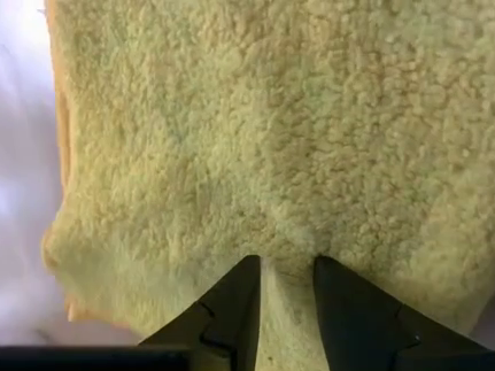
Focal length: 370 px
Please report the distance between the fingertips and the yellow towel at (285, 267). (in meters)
0.005 meters, roughly.

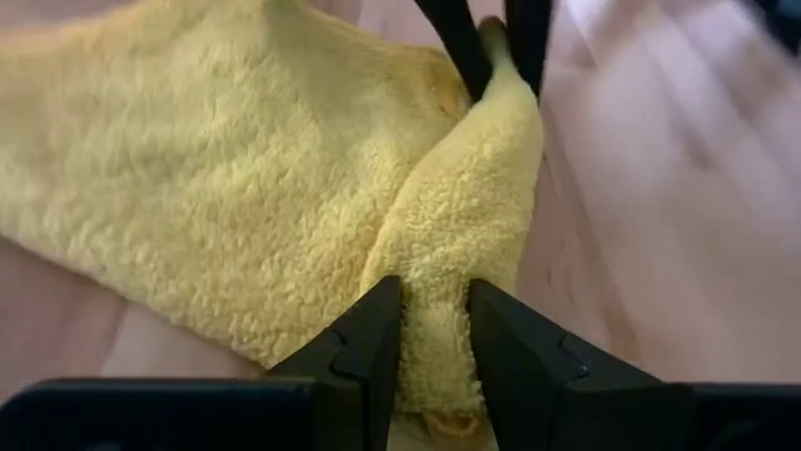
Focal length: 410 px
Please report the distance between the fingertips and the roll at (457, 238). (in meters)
0.017 meters, roughly.

